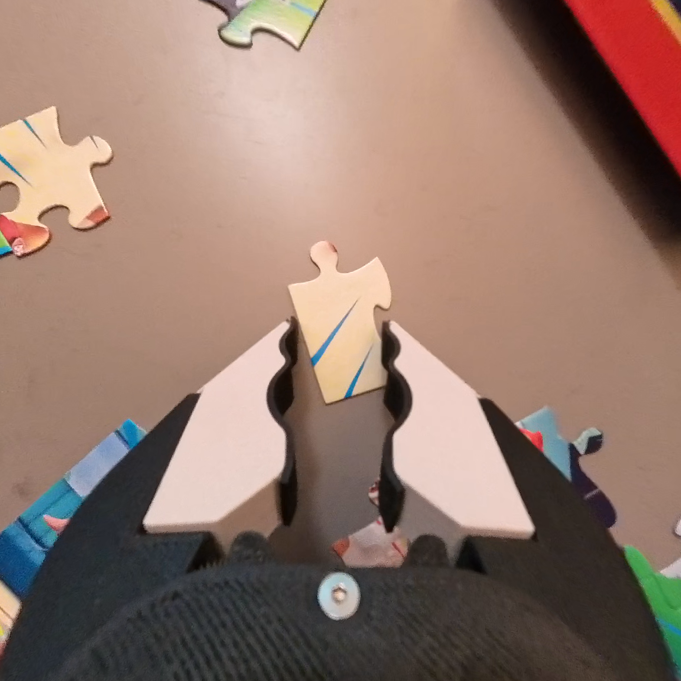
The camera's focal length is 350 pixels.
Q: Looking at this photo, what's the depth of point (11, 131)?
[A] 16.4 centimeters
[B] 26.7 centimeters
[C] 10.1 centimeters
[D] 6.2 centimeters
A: A
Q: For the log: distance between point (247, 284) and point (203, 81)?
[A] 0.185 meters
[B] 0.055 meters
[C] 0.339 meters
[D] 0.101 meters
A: D
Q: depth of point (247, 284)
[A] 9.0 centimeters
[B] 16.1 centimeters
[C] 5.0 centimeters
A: B
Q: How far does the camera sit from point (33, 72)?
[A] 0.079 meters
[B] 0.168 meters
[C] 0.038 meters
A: B
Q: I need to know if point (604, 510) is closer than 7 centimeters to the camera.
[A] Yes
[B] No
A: B
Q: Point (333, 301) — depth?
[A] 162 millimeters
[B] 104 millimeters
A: A
